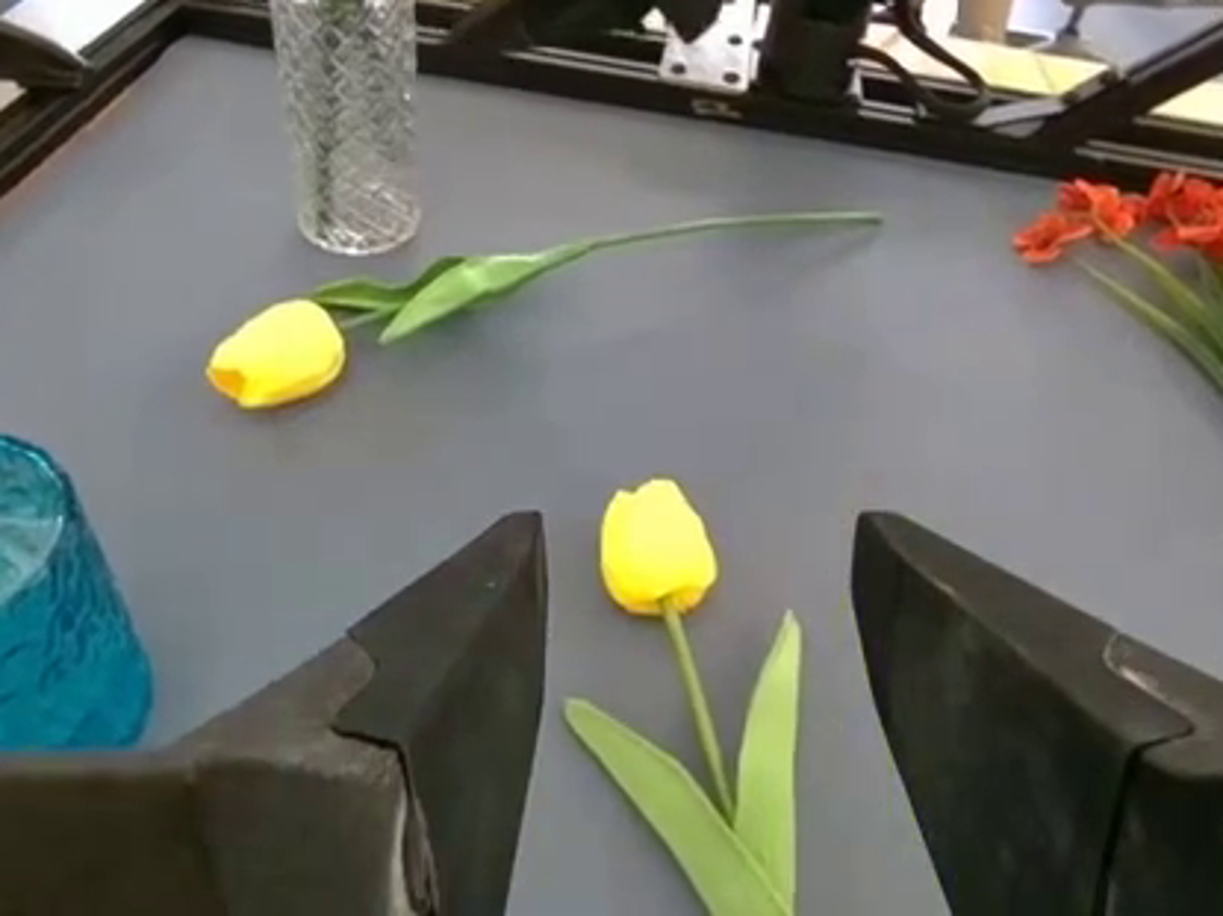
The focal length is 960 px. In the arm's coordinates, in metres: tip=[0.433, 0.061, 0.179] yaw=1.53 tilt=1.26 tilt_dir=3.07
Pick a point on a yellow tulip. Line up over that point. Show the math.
Yellow tulip: pixel (661, 549)
Where the gripper would land: below the image
Error right in the image: about 0.019 m
Error up in the image: about 0.126 m
Image right, in the arm's axes = (cos(yaw), sin(yaw)) = (cos(1.53), sin(1.53)) = (0.041, 0.999)
Image up, in the arm's axes = (-sin(yaw), cos(yaw)) = (-0.999, 0.041)
Move = error right * image right + error up * image up = 0.019 * (0.041, 0.999) + 0.126 * (-0.999, 0.041) = (-0.125, 0.024) m
Goal = tip + move = (0.433, 0.061) + (-0.125, 0.024) = (0.308, 0.085) m
Distance to move = sqrt((-0.125)^2 + 0.024^2) = 0.127 m
Already lined up (within 0.02 m)? 0.127 >= 0.02, so no
